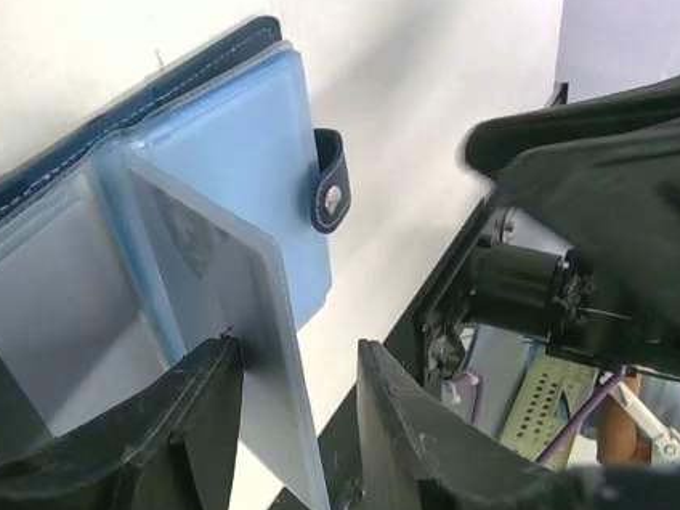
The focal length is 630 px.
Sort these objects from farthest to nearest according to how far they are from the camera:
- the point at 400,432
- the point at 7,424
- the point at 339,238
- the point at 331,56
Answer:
the point at 339,238
the point at 331,56
the point at 7,424
the point at 400,432

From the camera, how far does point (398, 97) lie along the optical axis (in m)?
0.295

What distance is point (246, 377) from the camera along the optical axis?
0.495 feet

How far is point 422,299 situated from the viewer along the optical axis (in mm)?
396

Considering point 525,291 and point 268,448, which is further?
point 525,291

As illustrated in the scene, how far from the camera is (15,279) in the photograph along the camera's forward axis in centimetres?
13.2

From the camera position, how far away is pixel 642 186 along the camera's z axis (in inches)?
5.81

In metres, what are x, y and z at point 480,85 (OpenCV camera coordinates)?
(0.089, -0.107, 0.404)

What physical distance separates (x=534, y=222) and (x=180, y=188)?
82mm

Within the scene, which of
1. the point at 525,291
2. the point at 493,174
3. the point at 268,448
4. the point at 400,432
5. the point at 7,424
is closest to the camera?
the point at 400,432

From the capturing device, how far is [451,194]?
1.321ft

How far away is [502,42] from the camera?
1.405 feet

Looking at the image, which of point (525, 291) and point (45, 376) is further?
point (525, 291)

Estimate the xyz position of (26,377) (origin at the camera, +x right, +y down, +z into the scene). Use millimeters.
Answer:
(-70, 28, 137)

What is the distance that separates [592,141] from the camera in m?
0.147

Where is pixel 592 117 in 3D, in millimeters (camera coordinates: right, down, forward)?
(73, -39, 184)

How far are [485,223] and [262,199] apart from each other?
30.6cm

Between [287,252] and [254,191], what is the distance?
0.030 meters

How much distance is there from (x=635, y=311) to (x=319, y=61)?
26.9 centimetres

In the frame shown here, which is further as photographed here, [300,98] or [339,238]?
[339,238]

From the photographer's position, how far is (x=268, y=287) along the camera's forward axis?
0.396ft

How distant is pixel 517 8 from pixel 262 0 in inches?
12.01

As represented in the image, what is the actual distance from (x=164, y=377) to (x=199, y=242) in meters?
0.034
